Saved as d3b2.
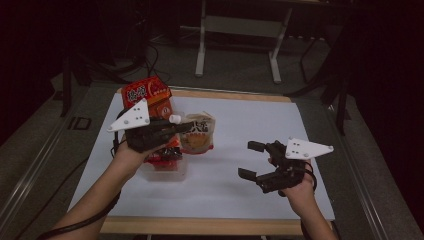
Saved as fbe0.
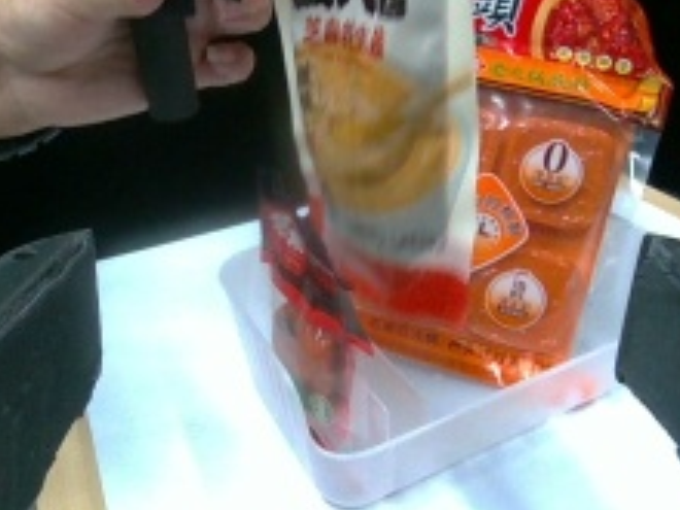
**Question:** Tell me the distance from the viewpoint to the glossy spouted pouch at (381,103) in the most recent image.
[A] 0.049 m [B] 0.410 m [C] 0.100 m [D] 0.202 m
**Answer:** [D]

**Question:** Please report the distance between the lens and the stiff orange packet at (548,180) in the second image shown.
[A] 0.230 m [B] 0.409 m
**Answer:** [B]

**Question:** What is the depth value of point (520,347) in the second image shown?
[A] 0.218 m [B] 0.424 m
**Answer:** [B]

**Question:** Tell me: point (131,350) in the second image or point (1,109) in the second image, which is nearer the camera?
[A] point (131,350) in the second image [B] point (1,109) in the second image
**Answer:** [B]

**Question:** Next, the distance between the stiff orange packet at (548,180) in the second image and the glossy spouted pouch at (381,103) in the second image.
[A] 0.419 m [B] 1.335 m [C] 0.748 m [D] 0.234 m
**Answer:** [D]

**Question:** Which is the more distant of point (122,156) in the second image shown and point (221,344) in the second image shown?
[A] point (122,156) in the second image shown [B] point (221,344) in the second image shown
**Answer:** [A]

